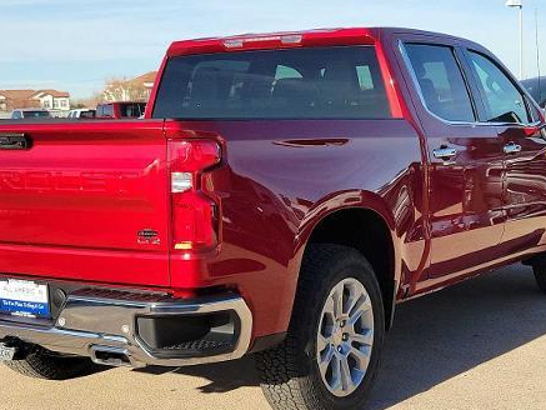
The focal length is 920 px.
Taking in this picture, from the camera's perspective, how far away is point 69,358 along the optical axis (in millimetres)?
5012

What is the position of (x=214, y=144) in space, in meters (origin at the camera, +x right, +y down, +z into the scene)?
(-0.22, -0.23, 3.50)

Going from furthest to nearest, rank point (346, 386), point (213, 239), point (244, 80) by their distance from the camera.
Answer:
1. point (244, 80)
2. point (346, 386)
3. point (213, 239)

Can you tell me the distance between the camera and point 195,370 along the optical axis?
5.12 m

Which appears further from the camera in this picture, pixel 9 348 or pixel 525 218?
pixel 525 218

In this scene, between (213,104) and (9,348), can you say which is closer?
(9,348)

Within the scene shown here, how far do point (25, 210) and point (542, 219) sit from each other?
3891 millimetres

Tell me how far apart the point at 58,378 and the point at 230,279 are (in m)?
1.88

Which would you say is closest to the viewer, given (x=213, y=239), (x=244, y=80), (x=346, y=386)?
(x=213, y=239)

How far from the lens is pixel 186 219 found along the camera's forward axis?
3.48 m

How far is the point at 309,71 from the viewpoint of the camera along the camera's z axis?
518 centimetres

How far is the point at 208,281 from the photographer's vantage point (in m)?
3.51

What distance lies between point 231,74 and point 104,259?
2086mm

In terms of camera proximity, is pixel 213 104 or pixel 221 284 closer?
pixel 221 284

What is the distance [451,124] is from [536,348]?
4.87 feet

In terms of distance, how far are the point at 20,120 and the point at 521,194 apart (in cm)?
345

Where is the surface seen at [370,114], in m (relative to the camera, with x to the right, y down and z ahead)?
(0.53, -0.49, 4.97)

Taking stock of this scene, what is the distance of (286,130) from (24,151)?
3.63 ft

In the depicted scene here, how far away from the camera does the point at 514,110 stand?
626cm

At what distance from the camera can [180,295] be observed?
3517 millimetres

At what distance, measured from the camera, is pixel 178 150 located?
136 inches

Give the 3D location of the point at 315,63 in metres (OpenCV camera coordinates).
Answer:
(0.24, -0.80, 5.17)

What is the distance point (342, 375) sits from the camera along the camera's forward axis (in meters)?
4.28
